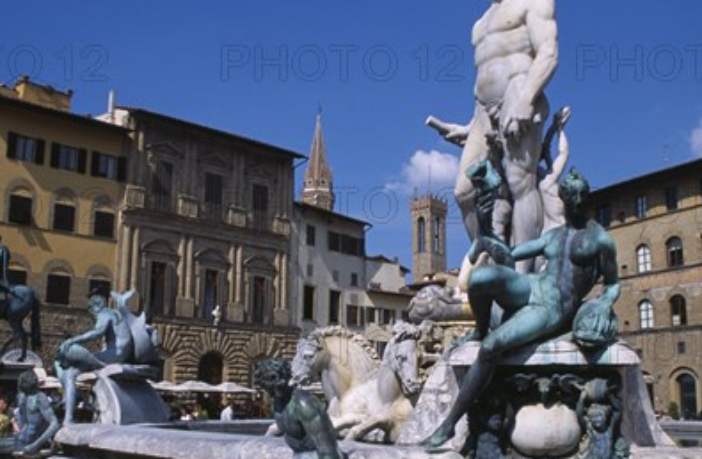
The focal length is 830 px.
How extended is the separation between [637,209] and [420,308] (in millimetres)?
42691

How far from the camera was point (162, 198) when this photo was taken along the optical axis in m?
41.8

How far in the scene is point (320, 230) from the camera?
5030 centimetres

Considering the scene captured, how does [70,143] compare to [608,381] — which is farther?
[70,143]

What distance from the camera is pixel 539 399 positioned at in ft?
13.9

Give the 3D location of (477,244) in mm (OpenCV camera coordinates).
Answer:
(745, 89, 4877)

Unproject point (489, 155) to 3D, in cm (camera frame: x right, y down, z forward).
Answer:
(134, -71, 801)

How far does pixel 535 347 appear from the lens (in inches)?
167

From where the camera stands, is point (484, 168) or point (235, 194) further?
point (235, 194)

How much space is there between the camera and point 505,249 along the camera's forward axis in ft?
15.2

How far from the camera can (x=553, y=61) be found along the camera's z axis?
772 centimetres

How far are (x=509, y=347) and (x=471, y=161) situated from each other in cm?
422

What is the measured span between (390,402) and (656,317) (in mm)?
42071

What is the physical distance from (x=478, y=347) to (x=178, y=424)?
17.5 ft

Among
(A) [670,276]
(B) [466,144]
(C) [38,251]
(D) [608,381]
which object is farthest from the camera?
(A) [670,276]

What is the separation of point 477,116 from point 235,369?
35.7m

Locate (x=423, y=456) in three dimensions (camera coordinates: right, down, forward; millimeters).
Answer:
(363, 1127, 4105)

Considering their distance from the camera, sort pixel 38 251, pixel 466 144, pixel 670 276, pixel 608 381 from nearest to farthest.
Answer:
pixel 608 381 < pixel 466 144 < pixel 38 251 < pixel 670 276

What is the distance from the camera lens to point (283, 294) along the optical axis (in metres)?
46.1

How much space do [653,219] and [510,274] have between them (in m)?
45.0

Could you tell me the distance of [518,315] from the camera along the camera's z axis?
428cm

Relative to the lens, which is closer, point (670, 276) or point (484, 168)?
point (484, 168)

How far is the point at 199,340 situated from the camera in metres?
41.4
